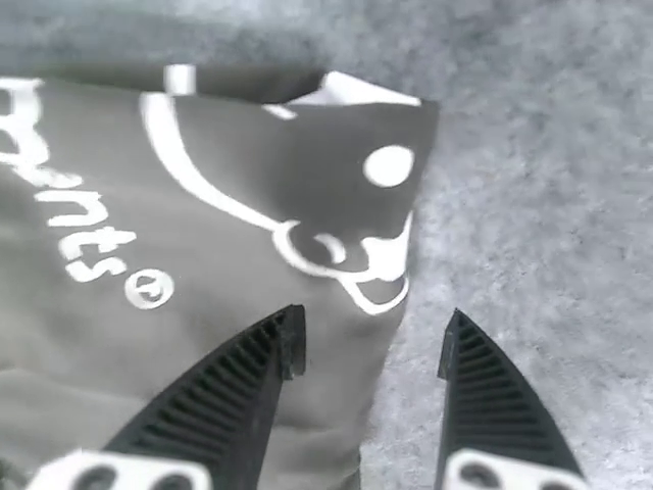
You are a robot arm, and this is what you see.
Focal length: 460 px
Input: Give the depth of the spot at (x=208, y=424) relative to the camera. Use cm. Digits only.
Output: 8.8
Input: Give the 3D distance separating the spot at (x=102, y=28) and the spot at (x=599, y=357). Use cm. Digits only.
Output: 18.2
Input: How far is the spot at (x=208, y=424) from the spot at (x=386, y=107)? Use cm. Digits only.
Output: 8.4
Input: depth of the spot at (x=485, y=186)
Use cm. Digits only.
Output: 13.1
Input: From the spot at (x=257, y=362), how far is the spot at (x=591, y=150)? Use cm. Digits only.
Output: 10.4
Input: Range to the spot at (x=599, y=357)? Use cm. Digits only.
Output: 16.1
Input: Work out how far the spot at (x=257, y=362) is from the camera's viewpoint. Use cm. Digits only.
Output: 10.8
